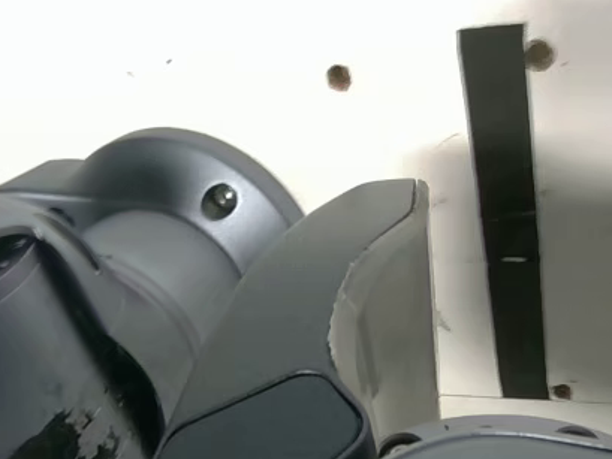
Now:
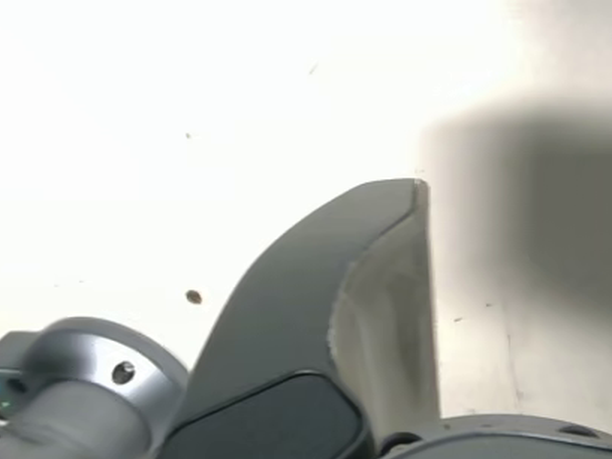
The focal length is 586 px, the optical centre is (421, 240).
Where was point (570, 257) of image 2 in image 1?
out of view
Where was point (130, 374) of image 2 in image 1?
[225, 206]
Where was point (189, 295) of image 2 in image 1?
[332, 74]
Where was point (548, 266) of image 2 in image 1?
out of view
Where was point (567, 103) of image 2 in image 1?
out of view
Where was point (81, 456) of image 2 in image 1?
[160, 304]
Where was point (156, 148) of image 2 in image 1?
out of view
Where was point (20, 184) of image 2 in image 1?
out of view
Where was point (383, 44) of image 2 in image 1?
out of view
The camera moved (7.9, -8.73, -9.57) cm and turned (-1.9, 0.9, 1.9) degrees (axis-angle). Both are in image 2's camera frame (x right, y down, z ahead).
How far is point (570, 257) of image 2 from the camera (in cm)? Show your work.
In image 1: out of view, so can't triangulate
Depth ≈ 23.7 cm
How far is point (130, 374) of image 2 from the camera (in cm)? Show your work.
In image 1: (225, 206)
Lens distortion: small
With the camera's turn undone = (225, 206) rotated by (1.9, -0.9, -1.9) degrees = (213, 193)
Shift in y = 193 − 374 = -181 px
Pixels from centre = 193 − 240 = -47 px
Depth = (focal length × move down − pixels from centre × move ahead) / shift = (586 × (-8.73) − (-47) × (-9.57)) / (-181) = (-5115.78 − 449.79) / (-181) = -5565.57 / (-181) = 30.7 cm
